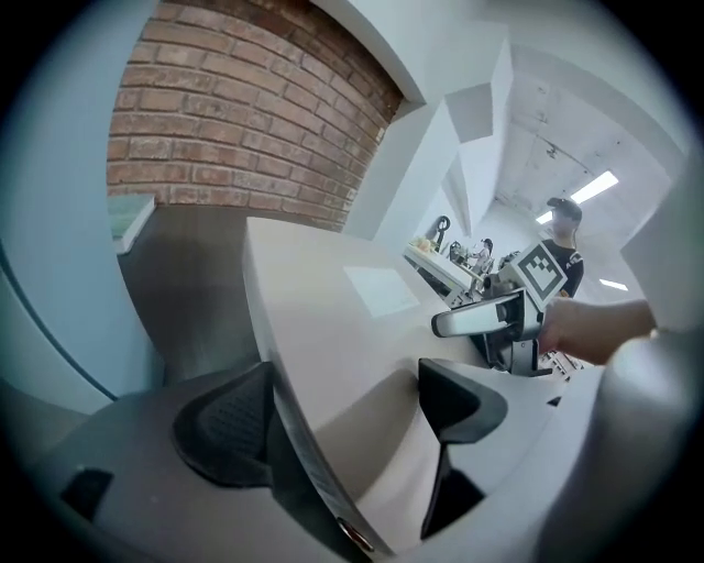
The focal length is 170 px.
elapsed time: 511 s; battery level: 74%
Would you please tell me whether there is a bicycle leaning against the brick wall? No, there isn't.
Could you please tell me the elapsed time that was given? The elapsed time given is 511 seconds.
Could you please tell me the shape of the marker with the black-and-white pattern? It is square.
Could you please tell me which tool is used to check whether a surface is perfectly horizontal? A spirit level.
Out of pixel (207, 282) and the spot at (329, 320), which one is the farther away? pixel (207, 282)
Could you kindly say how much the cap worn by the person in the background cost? Sorry, the photo can't show that.
